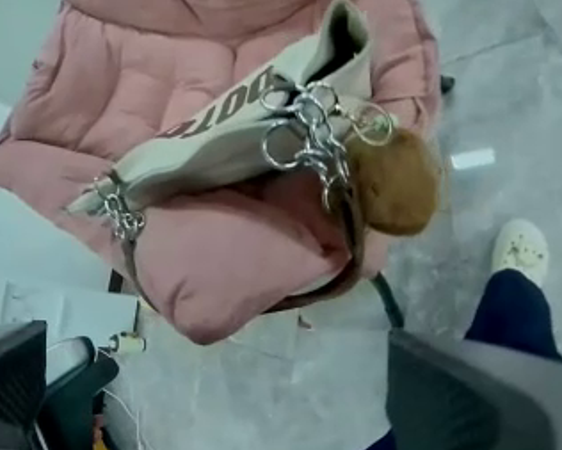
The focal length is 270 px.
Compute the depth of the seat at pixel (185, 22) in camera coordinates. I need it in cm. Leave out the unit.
47
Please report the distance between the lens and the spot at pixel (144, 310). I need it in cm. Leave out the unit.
131
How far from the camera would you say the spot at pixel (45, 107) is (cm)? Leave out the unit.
41
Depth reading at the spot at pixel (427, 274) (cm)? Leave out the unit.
60
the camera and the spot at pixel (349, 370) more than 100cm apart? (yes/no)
No.
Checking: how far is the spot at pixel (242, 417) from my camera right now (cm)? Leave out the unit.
78
